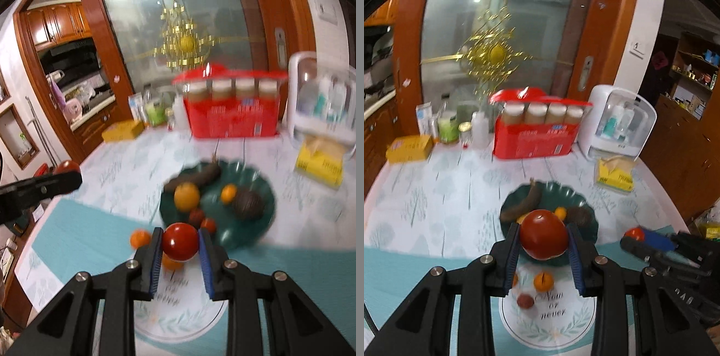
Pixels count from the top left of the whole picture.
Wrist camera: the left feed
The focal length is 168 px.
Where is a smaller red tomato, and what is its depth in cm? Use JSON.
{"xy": [179, 241], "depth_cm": 11.1}
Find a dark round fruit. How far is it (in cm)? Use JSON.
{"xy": [248, 204], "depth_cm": 26.9}
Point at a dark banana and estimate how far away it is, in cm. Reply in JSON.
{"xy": [195, 175], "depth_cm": 37.1}
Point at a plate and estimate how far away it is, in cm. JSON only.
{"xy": [261, 219], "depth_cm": 28.1}
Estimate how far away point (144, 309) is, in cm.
22.7
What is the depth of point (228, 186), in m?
0.327
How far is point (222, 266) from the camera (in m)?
0.077
